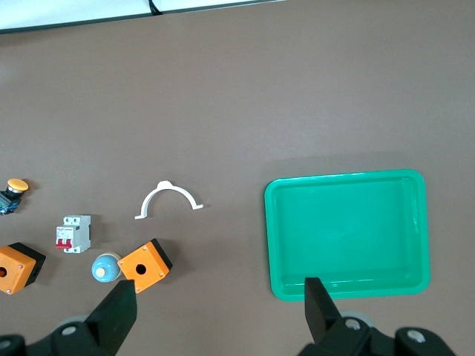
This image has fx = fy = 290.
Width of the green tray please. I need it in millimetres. 327
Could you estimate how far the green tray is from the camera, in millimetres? 621
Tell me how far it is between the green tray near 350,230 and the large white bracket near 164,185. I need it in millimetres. 417
